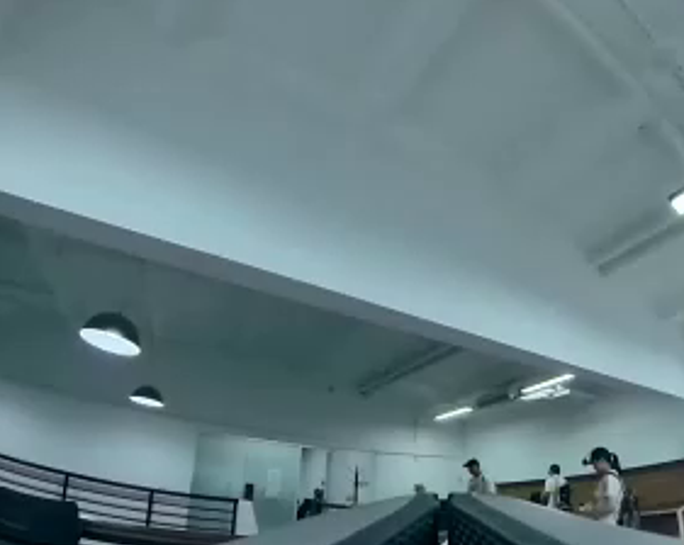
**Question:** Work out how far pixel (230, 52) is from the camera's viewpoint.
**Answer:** It's roughly 245.1cm from the lens.

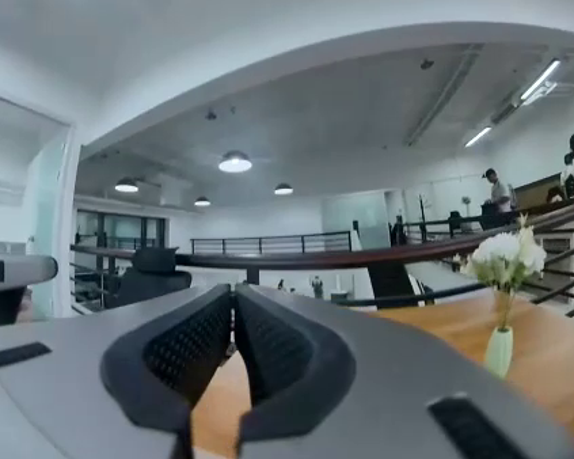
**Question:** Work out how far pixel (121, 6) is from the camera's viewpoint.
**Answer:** It's roughly 92.9cm from the lens.

